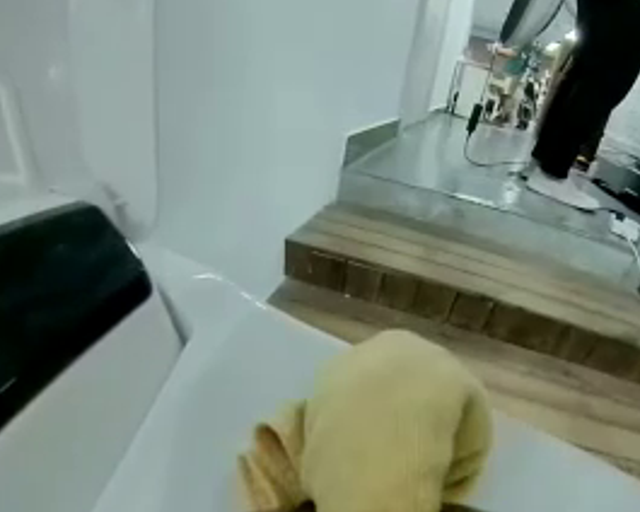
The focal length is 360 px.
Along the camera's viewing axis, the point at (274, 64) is 631 mm out.
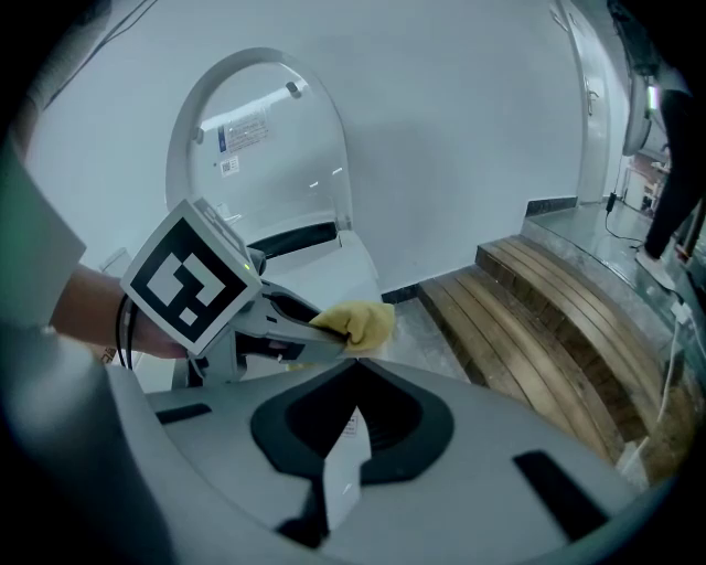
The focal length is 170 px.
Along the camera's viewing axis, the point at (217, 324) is 74 mm out.
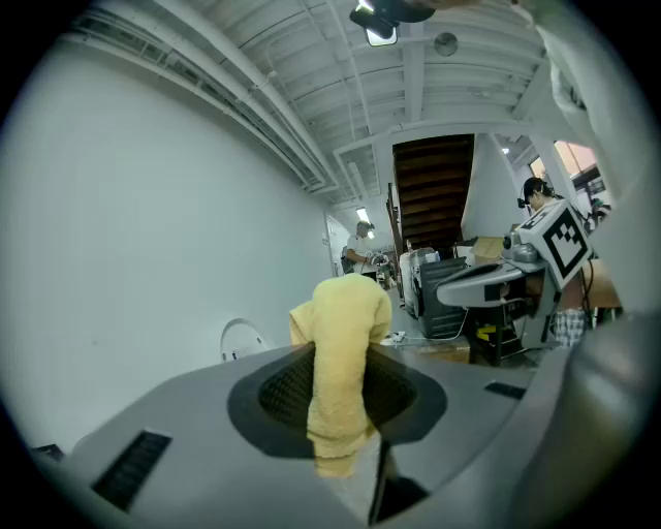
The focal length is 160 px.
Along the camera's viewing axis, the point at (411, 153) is 1665 mm out.
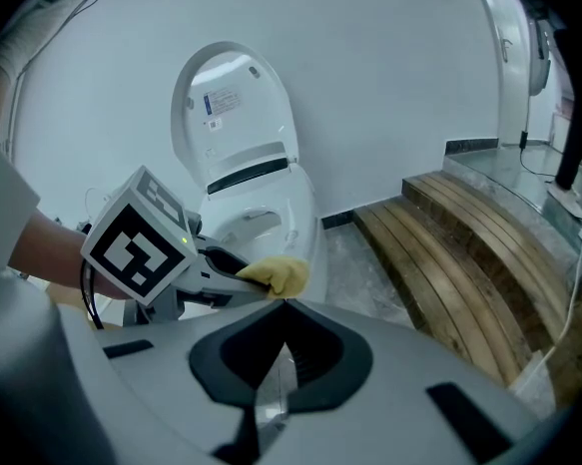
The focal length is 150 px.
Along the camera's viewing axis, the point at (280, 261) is 179 mm out.
